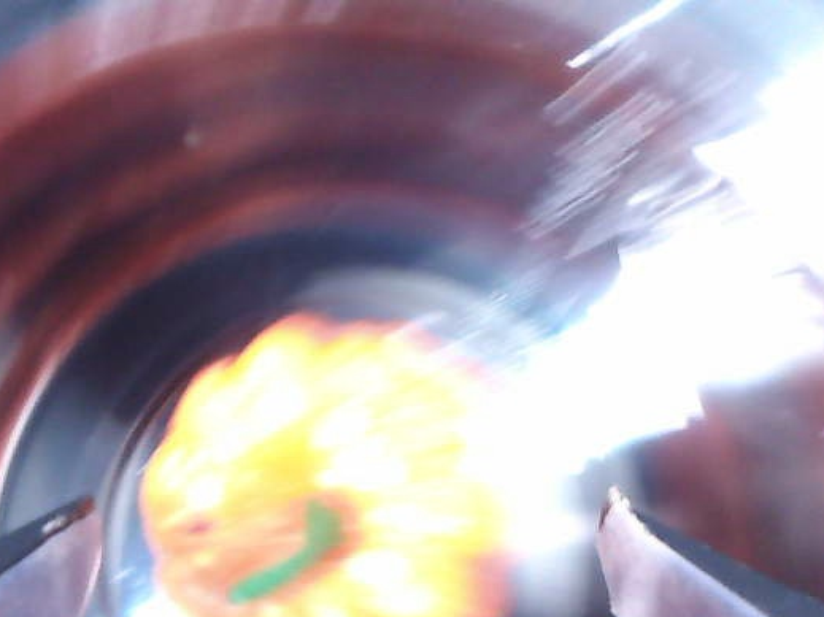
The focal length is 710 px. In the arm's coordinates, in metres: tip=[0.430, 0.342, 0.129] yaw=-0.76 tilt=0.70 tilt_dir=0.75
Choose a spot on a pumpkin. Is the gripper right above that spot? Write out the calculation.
Pumpkin: at (326, 587)
Where the gripper would land: (351, 516)
Gap right in the picture ≈ -0.005 m
Gap up in the picture ≈ -0.013 m
Picture right, in the arm's axes = (cos(yaw), sin(yaw)) = (cos(-0.76), sin(-0.76)) = (0.725, -0.689)
Picture up, in the arm's axes = (-sin(yaw), cos(yaw)) = (0.689, 0.725)
Move = gap right × picture right + gap up × picture up = -0.005 × (0.725, -0.689) + (-0.013) × (0.689, 0.725) = (-0.013, -0.006) m
Target = tip + move = (0.430, 0.342) + (-0.013, -0.006) = (0.417, 0.336) m
Distance to move = √((-0.013)² + (-0.006)²) = 0.014 m
Lined up (within 0.02 m)? 0.014 < 0.02, so yes
